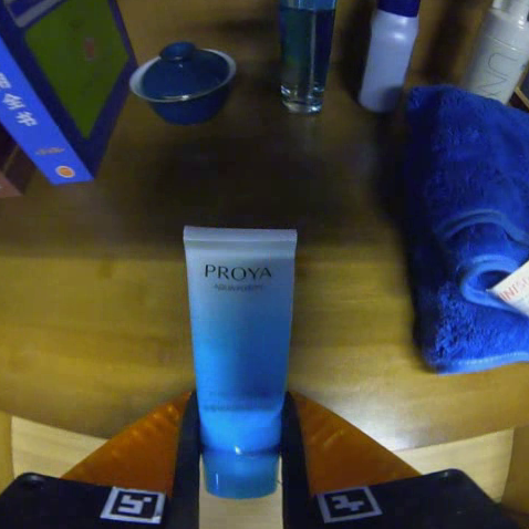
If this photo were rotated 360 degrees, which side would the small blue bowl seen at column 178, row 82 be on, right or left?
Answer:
left
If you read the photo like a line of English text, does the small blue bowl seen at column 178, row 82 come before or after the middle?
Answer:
before
